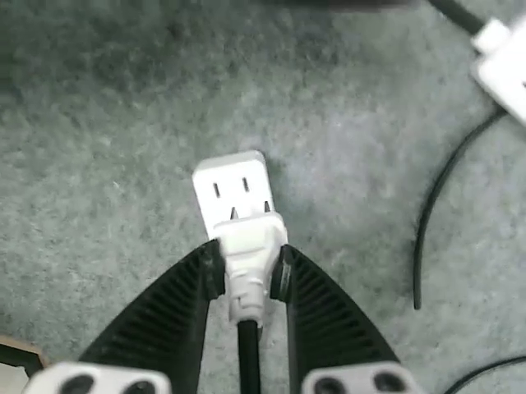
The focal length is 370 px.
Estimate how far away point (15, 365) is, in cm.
19.7
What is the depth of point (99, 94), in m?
0.15
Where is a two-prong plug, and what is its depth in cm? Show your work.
Pixel: (244, 233)
Edge pixels: (248, 218), (263, 307)
Apparent size = √((263 - 248)² + (307 - 218)²) = 90 px
Real size ≈ 3.1 cm
Distance from the camera = focal length × real size / apparent size = 370 × 3.1 / 90 = 12.7 cm
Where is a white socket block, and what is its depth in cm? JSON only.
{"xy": [233, 185], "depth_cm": 15.0}
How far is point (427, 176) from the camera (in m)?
0.17
